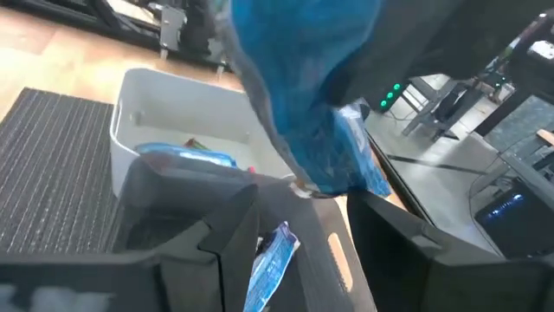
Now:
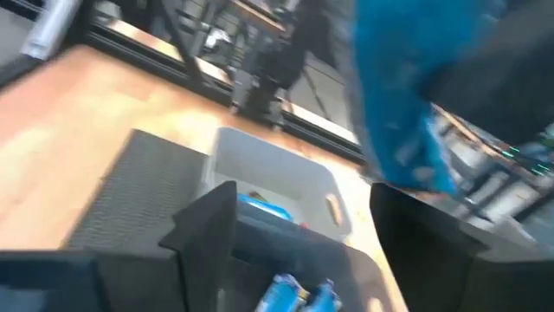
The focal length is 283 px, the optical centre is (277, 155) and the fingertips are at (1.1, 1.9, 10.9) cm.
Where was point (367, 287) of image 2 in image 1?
[325, 224]
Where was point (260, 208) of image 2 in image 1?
[196, 158]
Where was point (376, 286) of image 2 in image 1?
[335, 221]
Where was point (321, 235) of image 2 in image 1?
[268, 177]
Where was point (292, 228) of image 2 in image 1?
[234, 174]
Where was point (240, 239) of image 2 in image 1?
[167, 195]
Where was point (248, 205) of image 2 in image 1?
[178, 157]
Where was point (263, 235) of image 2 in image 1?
[199, 186]
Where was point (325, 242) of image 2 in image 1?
[274, 183]
